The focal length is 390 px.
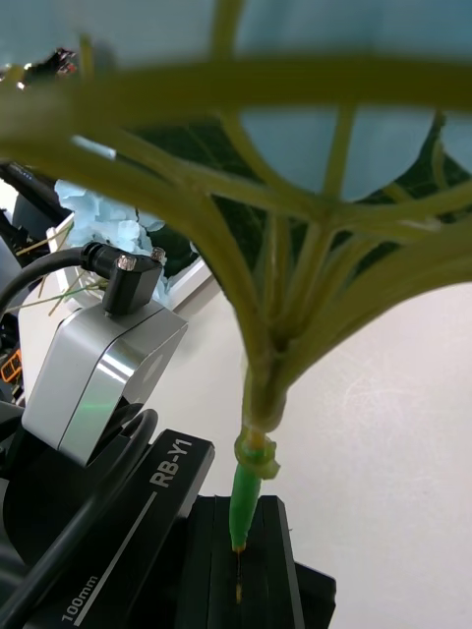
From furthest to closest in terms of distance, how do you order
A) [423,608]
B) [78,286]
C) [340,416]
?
[78,286] → [340,416] → [423,608]

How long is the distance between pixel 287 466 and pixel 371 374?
11.7 cm

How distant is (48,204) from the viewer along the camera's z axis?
1.007 metres

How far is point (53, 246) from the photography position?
2.034ft

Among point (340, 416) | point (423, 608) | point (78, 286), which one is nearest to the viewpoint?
point (423, 608)

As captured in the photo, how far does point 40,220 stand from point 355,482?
1.042 meters

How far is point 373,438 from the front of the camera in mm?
337

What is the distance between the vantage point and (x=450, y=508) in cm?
28.3

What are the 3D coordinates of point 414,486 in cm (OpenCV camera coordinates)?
(14.5, 13.5, 30.2)

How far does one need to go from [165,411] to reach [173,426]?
26 mm

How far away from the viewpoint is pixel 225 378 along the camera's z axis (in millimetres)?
456

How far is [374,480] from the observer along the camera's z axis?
31.9cm

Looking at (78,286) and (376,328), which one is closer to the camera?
(376,328)

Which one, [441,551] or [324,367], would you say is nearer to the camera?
[441,551]

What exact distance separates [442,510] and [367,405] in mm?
99

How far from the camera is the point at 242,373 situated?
0.449 meters

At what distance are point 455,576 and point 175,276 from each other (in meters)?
0.470

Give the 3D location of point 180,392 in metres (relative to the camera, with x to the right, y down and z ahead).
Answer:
(-0.063, 0.096, 0.483)

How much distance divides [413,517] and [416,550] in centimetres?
2.2

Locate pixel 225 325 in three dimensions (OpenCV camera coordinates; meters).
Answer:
(-0.007, 0.013, 0.501)

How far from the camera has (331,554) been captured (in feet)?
1.010

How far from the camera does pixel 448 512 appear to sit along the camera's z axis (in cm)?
28.3

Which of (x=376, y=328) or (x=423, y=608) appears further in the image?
(x=376, y=328)
